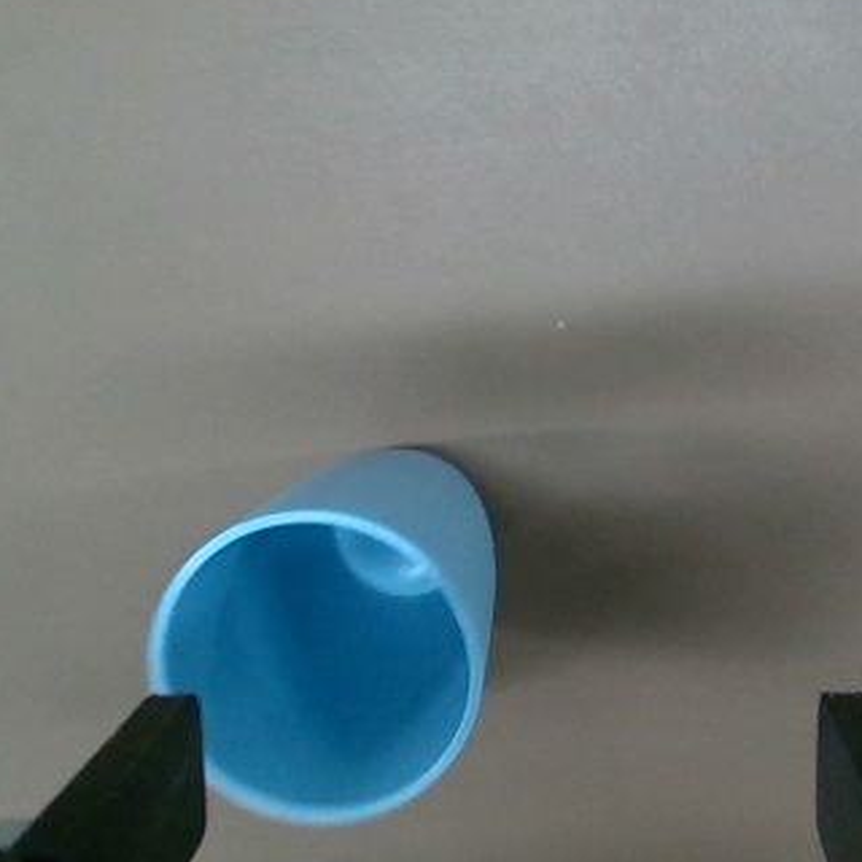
Prompt: the depth at the blue cup at (x=329, y=626)?
1. 13 inches
2. 21 inches
Response: 1

Prompt: The blue cup at (x=329, y=626): left or right of the hand?
1. right
2. left
Response: 2

